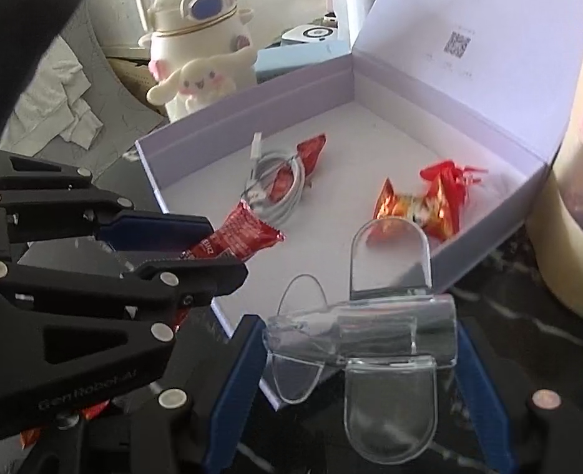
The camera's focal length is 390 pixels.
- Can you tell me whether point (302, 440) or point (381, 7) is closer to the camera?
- Point (302, 440).
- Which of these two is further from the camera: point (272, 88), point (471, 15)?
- Point (272, 88).
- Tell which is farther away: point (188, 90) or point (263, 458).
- Point (188, 90).
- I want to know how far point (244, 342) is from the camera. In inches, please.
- 4.1 in.
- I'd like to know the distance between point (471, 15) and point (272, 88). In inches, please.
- 6.9 in.
